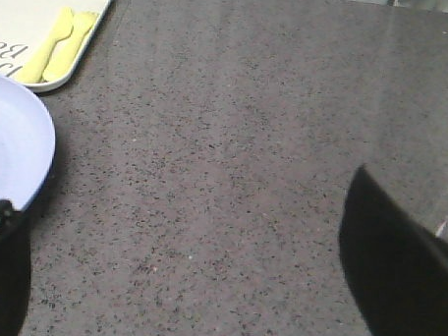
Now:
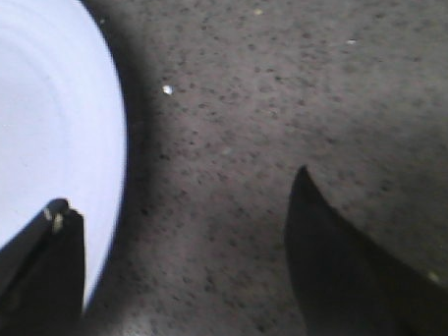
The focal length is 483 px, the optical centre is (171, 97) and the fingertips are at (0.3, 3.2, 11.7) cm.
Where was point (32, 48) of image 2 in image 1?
out of view
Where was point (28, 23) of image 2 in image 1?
[1, 115]
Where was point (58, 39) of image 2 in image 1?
[19, 124]
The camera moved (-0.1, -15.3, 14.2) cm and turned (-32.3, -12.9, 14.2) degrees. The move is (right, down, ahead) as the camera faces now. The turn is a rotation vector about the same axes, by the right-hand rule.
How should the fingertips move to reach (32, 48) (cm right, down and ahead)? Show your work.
Same point in image 1: out of view, so can't triangulate
Depth ≈ 24.0 cm
Right of the camera = (x − centre x) × depth ÷ focal length = (32 − 171) × 24.0 ÷ 483 = -6.9 cm
Down from the camera = (y − centre y) × depth ÷ focal length = (48 − 97) × 24.0 ÷ 483 = -2.4 cm
From the fingertips = (right, down, depth) − fingertips = (-6.9, -2.4, 24.0) − (0.3, 3.2, 11.7) = (-7.2, -5.6, 12.3) cm
Between the fingers? no
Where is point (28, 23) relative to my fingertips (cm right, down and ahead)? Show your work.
Same point in image 1: (1, 115)
Lens distortion: small
Corrected for the turn = (1, 115) rotated by (32.3, 12.9, -14.2) degrees = (78, -140)
Disparity in y = -140 − 23 = -163 px
Pixels from centre = -140 − 97 = -237 px
Depth = (focal length × move down − pixels from centre × move ahead) ÷ disparity = (483 × (-15.3) − (-237) × 14.2) ÷ (-163) = (-7389.9 − (-3365.4)) ÷ (-163) = -4024.5 ÷ (-163) = 24.7 cm
Right of the camera = (x − centre x) × depth ÷ focal length = (28 − 171) × 24.7 ÷ 483 = -7.3 cm
Down from the camera = (y − centre y) × depth ÷ focal length = (23 − 97) × 24.7 ÷ 483 = -3.8 cm
From the fingertips = (right, down, depth) − fingertips = (-7.3, -3.8, 24.7) − (0.3, 3.2, 11.7) = (-7.6, -7.0, 13.0) cm
Between the fingers? no
